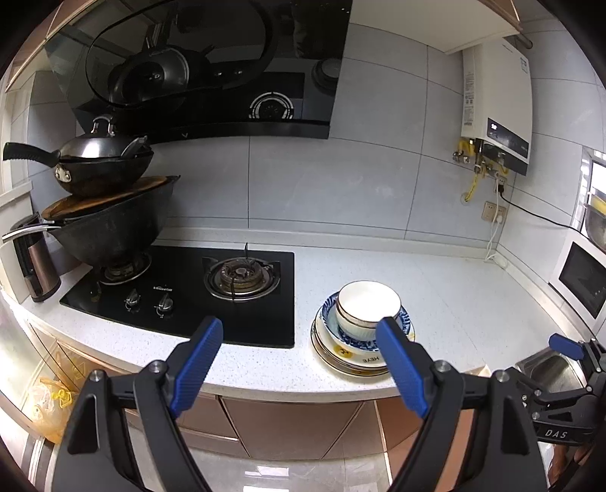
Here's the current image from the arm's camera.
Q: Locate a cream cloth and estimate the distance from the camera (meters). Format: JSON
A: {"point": null, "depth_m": null}
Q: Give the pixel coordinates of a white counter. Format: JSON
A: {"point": [455, 295]}
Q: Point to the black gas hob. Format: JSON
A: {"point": [182, 291]}
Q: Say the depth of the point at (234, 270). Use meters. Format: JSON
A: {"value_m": 0.624}
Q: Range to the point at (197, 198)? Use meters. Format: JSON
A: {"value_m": 0.765}
